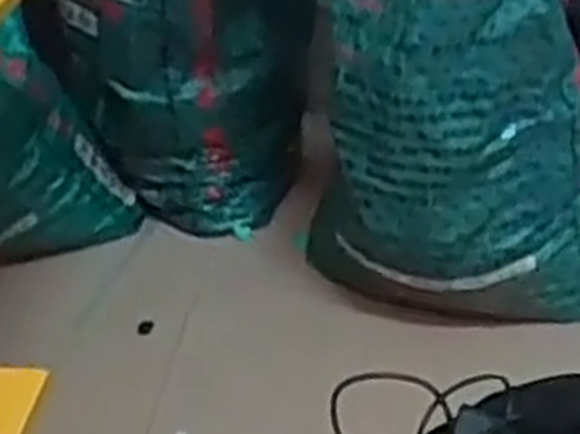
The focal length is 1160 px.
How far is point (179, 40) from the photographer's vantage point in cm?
135.5

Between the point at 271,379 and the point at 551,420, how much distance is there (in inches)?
24.87

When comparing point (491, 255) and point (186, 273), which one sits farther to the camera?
point (186, 273)

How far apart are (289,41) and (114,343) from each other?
449 millimetres

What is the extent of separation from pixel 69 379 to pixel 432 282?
1.343 ft

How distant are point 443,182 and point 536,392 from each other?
1.533 feet

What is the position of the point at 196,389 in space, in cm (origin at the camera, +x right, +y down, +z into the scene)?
(-10.2, 19.1, 131.6)

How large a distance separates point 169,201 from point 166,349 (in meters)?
0.237

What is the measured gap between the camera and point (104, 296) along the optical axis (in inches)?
54.25

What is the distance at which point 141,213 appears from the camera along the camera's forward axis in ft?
4.941

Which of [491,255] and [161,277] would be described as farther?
[161,277]

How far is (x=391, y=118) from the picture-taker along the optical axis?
1.180 metres

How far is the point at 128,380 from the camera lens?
1310mm

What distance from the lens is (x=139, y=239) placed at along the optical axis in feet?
4.831

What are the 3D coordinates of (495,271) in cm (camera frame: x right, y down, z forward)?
(22.9, 6.2, 128.4)

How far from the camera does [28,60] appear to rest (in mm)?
1406

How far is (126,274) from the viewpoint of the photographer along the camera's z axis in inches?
55.49

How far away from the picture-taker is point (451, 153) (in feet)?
3.905

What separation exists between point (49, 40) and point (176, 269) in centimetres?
32.4

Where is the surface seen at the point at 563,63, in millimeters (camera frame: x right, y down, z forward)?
(283, -159, 1183)
